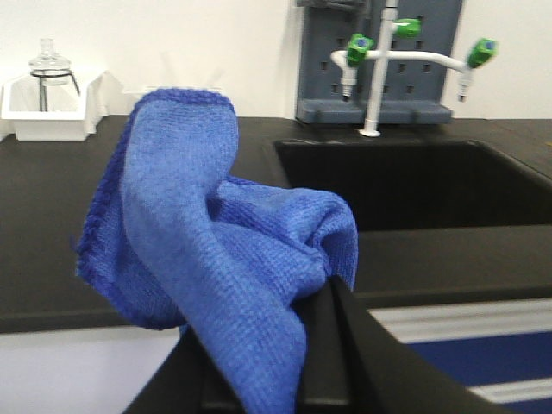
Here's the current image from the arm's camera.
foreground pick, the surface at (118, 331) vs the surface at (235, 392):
The surface at (235, 392)
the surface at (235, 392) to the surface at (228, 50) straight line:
106 centimeters
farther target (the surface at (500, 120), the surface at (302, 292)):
The surface at (500, 120)
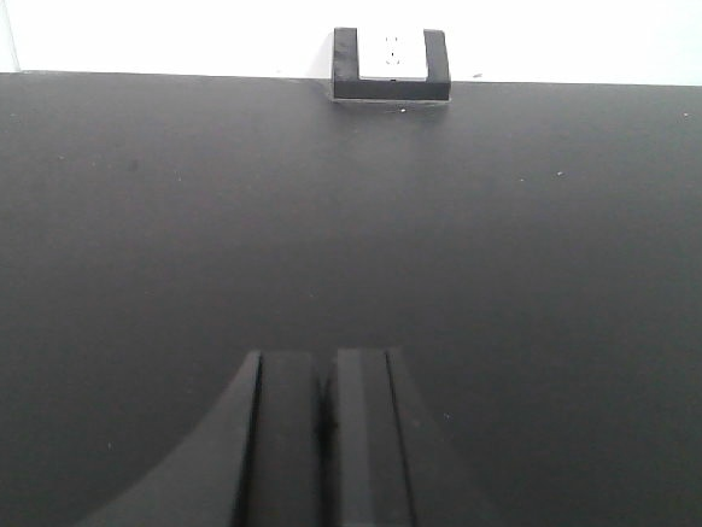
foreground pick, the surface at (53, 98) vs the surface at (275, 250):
The surface at (275, 250)
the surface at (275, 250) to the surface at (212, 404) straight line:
15 centimeters
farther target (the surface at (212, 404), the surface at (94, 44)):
The surface at (94, 44)
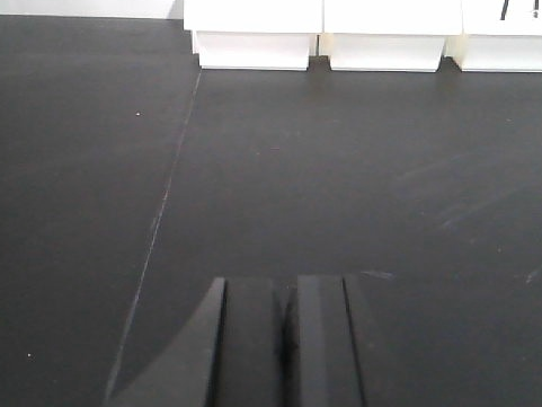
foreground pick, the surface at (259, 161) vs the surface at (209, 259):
The surface at (209, 259)
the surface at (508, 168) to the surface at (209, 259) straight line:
28 centimeters
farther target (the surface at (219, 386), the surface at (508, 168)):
The surface at (508, 168)
